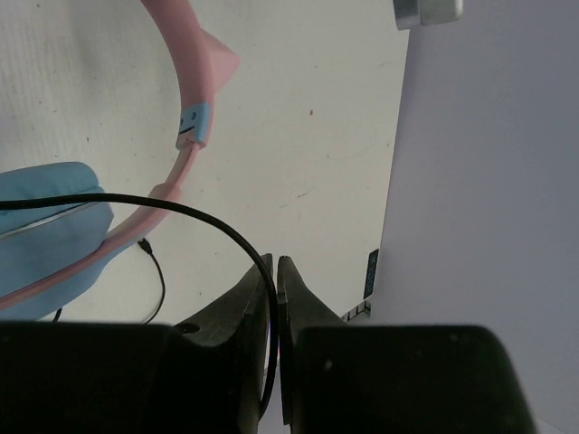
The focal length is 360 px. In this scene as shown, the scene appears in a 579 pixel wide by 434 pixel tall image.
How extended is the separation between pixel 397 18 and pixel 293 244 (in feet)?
1.30

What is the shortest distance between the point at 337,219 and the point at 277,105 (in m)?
0.23

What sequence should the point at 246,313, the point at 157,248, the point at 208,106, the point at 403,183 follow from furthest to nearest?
the point at 403,183
the point at 157,248
the point at 208,106
the point at 246,313

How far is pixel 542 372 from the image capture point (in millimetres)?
549

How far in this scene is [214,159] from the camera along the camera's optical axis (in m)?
0.38

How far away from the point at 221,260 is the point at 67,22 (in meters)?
0.27

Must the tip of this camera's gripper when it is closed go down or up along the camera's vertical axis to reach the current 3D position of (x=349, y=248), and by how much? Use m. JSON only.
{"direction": "down", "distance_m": 0.029}

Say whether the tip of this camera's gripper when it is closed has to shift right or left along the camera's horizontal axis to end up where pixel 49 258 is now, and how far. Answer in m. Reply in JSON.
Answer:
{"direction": "left", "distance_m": 0.092}

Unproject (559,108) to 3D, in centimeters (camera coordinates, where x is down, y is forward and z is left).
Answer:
(-14.6, 44.9, -34.6)

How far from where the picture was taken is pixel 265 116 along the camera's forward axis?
1.338ft

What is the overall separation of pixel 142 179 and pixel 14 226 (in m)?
0.21

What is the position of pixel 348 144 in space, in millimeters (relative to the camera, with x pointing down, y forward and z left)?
(-117, 532, -88)

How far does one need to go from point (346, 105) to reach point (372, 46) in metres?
0.09

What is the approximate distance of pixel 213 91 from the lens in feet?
0.67

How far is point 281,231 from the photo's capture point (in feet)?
1.60

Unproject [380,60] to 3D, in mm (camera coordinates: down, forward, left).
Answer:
(-240, 521, -134)

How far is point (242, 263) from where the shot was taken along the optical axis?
0.46 metres

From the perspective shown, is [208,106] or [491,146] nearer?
[208,106]

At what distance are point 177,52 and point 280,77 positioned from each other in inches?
8.76

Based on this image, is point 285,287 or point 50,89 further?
point 50,89

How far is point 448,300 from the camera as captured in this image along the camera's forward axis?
0.64m

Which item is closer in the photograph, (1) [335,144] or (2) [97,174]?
(2) [97,174]

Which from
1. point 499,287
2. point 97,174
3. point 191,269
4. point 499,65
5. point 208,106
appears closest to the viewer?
point 208,106

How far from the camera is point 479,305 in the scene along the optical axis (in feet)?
1.96

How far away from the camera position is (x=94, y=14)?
0.27 meters

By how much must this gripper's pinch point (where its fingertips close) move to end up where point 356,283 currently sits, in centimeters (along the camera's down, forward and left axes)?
(10.1, 53.6, -13.6)

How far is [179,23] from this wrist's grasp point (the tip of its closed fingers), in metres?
0.14
